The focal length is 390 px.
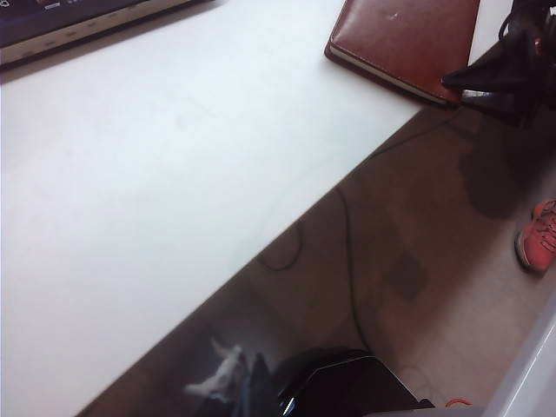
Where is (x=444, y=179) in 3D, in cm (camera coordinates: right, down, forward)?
(54.8, -10.4, 136.5)

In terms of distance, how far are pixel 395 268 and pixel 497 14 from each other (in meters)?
0.798

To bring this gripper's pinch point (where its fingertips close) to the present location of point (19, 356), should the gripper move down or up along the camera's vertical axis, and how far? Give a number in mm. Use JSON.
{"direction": "down", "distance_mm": 52}

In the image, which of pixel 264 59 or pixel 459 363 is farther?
pixel 459 363

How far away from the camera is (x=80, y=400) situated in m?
0.242

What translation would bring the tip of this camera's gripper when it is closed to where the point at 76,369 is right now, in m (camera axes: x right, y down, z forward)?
(-0.121, 0.062, 0.152)

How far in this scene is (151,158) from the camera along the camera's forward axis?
314mm

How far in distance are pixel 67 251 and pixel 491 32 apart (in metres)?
0.529

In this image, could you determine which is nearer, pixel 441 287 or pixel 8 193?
pixel 8 193

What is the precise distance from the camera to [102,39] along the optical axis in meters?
0.344

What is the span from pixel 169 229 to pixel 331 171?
14.9 cm

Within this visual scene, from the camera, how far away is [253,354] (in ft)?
3.245

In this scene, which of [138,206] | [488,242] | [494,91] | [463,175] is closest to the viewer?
[138,206]

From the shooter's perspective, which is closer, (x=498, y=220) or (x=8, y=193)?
(x=8, y=193)

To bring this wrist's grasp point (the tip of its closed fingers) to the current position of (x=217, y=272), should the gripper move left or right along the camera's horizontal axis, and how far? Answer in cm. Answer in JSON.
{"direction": "left", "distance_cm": 4.1}

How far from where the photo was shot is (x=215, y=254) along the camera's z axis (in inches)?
11.75

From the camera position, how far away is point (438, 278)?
120.8 centimetres

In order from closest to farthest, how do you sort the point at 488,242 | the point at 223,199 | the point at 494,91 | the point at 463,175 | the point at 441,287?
the point at 223,199 < the point at 494,91 < the point at 441,287 < the point at 488,242 < the point at 463,175

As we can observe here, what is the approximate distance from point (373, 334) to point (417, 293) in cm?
19.4

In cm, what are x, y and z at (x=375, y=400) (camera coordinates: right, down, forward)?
(21.8, 46.3, 95.8)

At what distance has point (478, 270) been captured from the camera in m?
1.253

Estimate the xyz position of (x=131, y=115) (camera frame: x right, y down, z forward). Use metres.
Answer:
(-0.126, -0.077, 0.324)

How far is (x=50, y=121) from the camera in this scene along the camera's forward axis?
30.4 cm

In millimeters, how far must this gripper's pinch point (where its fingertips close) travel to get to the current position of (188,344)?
936

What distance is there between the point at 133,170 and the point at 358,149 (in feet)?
0.654

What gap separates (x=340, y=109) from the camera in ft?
1.264

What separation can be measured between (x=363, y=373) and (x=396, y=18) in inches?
32.67
